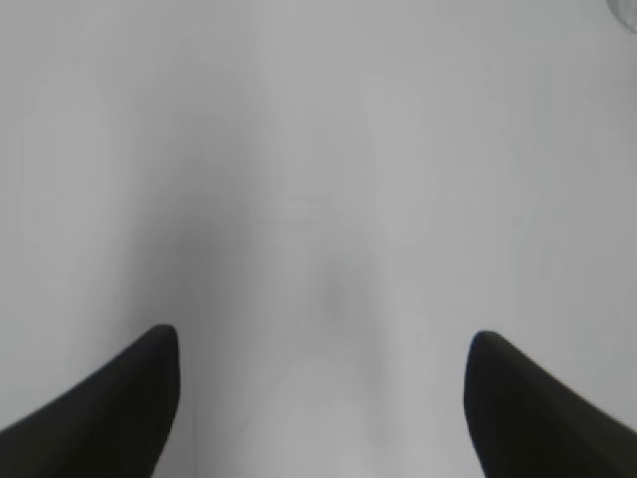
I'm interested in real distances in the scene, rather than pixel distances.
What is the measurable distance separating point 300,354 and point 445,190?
0.141 metres

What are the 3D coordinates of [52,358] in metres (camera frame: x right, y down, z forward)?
(-0.160, 0.079, 0.293)

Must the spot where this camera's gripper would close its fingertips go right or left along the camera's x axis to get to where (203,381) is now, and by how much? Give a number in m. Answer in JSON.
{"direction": "left", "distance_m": 0.072}

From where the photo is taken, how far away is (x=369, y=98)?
352 mm

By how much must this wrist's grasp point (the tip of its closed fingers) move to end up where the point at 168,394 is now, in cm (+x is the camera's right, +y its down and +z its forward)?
(-3.5, 0.4, -1.5)

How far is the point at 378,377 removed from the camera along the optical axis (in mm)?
287

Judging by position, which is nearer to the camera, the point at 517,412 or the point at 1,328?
the point at 517,412

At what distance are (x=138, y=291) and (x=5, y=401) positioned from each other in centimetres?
9.5

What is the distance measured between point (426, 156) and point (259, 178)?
0.377 ft

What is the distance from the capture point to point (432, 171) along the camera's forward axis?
0.328 metres

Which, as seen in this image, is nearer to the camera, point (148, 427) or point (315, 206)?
point (148, 427)

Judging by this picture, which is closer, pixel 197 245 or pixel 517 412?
pixel 517 412

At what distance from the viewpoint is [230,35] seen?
1.226ft

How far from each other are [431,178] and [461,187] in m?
0.020

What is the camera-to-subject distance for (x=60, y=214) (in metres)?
0.320

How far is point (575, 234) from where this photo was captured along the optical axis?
1.000 ft

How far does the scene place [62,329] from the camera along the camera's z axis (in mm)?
298

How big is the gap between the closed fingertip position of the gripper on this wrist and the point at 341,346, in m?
0.179

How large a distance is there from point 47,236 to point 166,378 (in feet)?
0.842

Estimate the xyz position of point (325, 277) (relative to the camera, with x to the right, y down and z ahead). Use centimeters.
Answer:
(0.3, 3.3, 30.8)

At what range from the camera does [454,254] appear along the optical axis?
0.308 meters

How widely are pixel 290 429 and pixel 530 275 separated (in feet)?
0.560

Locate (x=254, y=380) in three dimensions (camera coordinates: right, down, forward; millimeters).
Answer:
(-40, 92, 288)

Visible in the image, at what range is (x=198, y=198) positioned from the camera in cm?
32.8

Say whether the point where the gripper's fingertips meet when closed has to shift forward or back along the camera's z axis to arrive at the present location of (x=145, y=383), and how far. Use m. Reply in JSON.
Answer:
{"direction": "back", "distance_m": 0.027}
